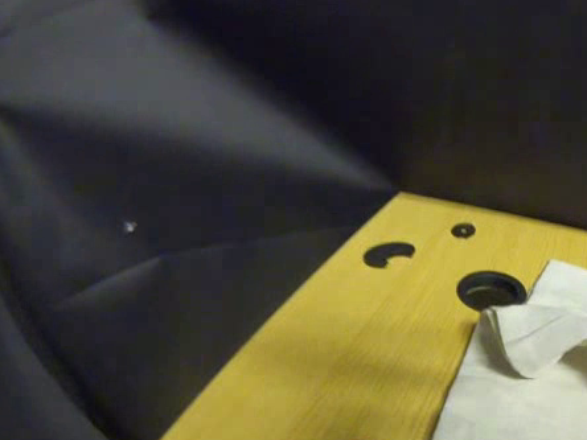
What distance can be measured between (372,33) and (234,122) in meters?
0.157

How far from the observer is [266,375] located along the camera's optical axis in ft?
0.844

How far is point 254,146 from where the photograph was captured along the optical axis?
0.402 meters

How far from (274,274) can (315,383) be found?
221mm

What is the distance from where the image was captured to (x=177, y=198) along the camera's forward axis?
17.13 inches

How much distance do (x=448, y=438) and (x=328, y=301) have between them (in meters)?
0.150

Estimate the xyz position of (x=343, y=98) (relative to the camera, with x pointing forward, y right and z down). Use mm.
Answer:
(352, 35, -117)

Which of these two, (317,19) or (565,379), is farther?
(317,19)

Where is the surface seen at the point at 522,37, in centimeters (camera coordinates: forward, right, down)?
(23.4, 13.7, -14.8)

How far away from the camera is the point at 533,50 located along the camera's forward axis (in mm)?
237

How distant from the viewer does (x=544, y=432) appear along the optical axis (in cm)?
16.8

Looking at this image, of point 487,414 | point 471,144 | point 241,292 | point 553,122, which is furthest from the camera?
point 241,292

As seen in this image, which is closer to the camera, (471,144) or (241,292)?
(471,144)

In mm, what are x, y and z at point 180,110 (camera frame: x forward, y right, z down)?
(397, -121, -118)

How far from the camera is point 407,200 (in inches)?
16.91

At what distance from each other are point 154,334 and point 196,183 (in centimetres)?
21.1

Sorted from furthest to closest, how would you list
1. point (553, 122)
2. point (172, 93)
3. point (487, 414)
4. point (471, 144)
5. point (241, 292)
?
point (241, 292), point (172, 93), point (471, 144), point (553, 122), point (487, 414)

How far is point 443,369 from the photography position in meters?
0.231

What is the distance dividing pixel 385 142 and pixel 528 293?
194 mm

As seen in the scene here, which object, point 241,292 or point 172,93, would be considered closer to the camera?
point 172,93

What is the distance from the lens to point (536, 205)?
33.3 cm

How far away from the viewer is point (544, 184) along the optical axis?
0.311 m

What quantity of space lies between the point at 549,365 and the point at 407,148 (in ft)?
0.782
